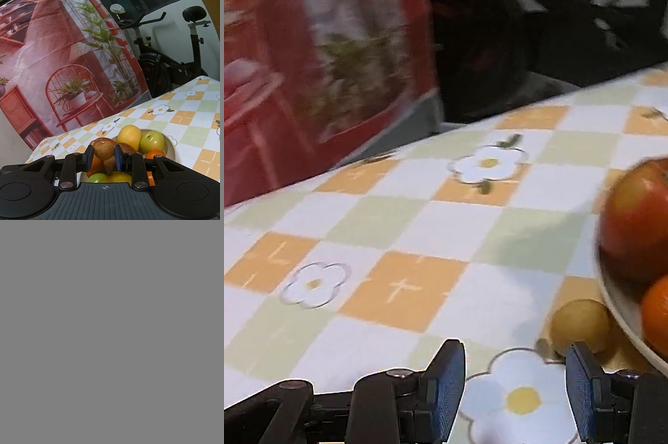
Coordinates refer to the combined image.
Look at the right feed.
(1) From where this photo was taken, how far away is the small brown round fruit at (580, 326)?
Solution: 19.1 centimetres
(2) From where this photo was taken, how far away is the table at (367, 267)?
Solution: 28.5 centimetres
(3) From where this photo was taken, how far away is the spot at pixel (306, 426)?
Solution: 8.8 centimetres
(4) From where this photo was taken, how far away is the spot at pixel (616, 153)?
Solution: 33.2 centimetres
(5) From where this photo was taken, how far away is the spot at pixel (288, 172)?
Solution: 91.4 centimetres
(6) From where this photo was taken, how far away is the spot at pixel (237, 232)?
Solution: 35.1 centimetres
